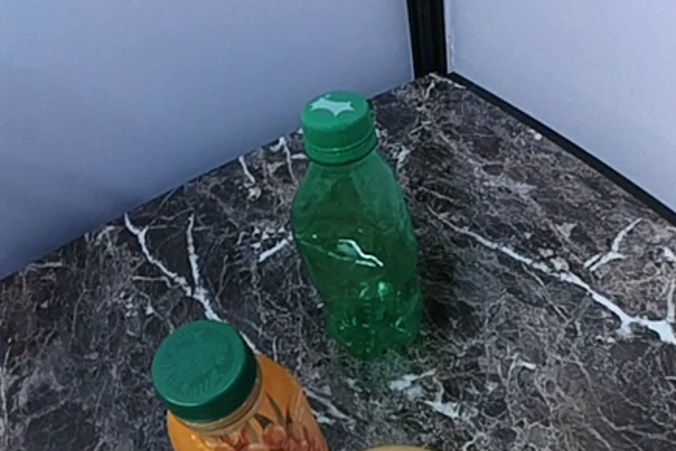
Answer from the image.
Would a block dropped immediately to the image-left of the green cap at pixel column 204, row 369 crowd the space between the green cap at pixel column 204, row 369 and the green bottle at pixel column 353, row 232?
No.
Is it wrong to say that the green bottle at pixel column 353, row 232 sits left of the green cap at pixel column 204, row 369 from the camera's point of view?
Yes.
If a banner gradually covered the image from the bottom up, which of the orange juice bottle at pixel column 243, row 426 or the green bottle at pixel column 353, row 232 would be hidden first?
The orange juice bottle.
